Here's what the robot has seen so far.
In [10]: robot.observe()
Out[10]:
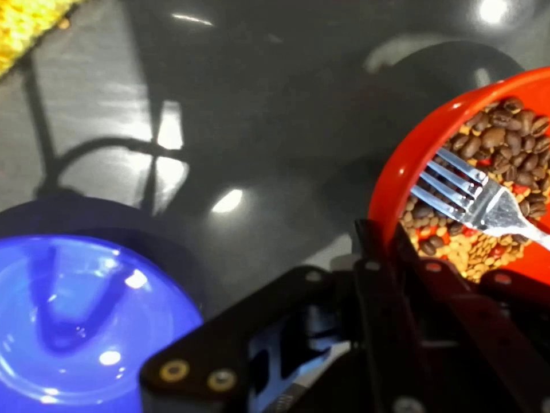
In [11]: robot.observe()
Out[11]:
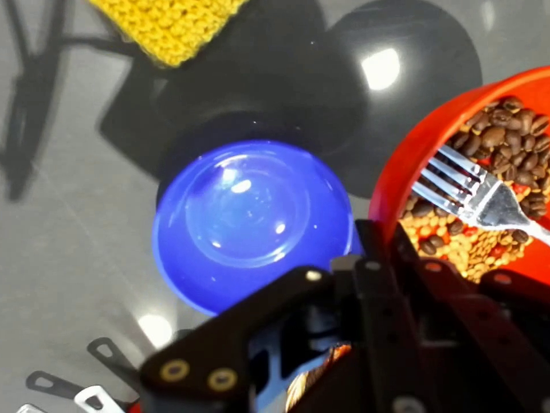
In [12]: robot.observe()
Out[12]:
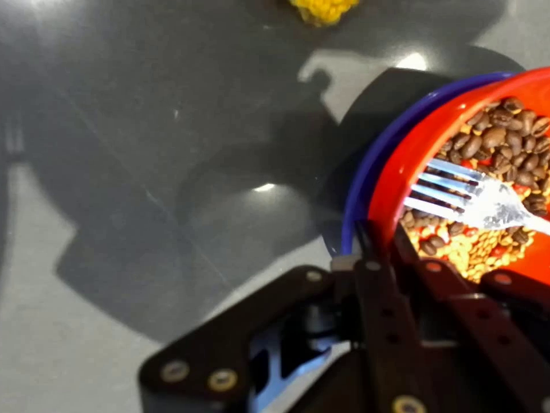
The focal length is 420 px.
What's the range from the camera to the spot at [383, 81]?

about 211 mm

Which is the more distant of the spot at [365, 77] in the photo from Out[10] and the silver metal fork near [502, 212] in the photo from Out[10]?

the spot at [365, 77] in the photo from Out[10]

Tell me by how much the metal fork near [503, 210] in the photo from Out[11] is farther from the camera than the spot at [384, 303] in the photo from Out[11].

about 84 mm

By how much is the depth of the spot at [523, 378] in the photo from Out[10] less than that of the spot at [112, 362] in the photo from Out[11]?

297 mm

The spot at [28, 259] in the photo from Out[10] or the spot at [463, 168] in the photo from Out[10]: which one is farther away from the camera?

the spot at [28, 259] in the photo from Out[10]

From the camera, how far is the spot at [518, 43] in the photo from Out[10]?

about 236 mm

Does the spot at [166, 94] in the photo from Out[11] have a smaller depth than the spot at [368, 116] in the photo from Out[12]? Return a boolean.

false

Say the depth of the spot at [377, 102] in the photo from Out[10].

about 233 mm

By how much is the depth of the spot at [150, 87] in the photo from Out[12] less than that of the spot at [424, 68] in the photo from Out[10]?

35 mm

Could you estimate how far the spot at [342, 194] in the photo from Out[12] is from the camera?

about 226 mm

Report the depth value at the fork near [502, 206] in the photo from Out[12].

about 186 mm

